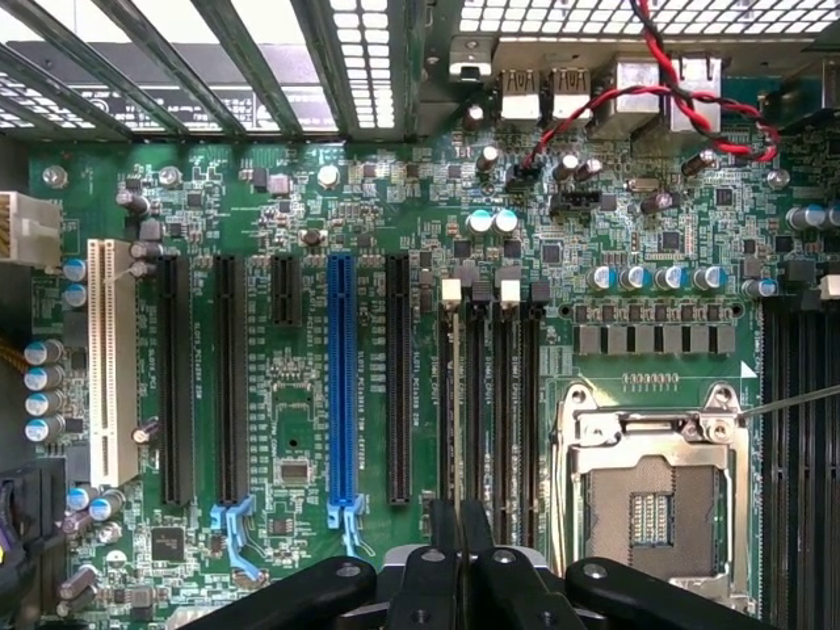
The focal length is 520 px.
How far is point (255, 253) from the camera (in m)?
0.19
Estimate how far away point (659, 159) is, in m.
0.20
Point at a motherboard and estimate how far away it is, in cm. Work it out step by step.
Pixel: (322, 340)
Edge pixels: (32, 386), (763, 368)
Size in the image = sqrt((763 - 32)**2 + (386 - 368)**2) = 731 px
Physical size ~ 27.2 cm
Depth = focal length * physical size / size in the image = 520 * 27.2 / 731 = 19.3 cm
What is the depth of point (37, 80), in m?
0.14
